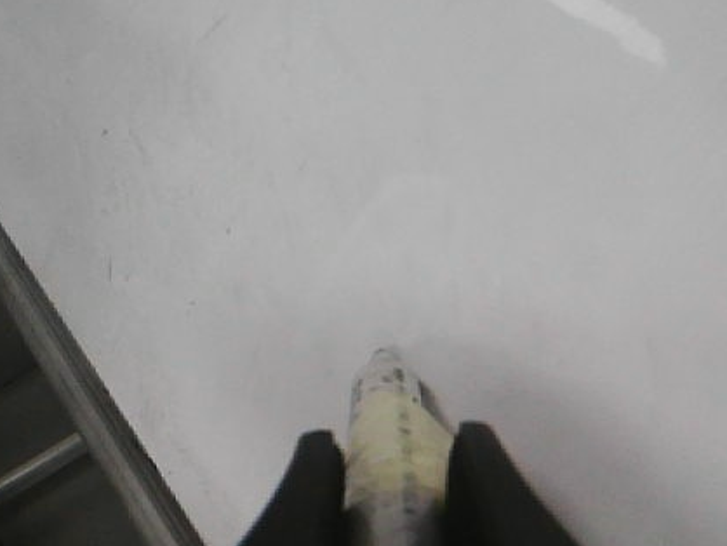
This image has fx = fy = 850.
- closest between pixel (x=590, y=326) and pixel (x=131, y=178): pixel (x=590, y=326)
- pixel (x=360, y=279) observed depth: 8 inches
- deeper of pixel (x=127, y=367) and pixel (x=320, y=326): pixel (x=127, y=367)
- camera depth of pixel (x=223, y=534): 10 inches
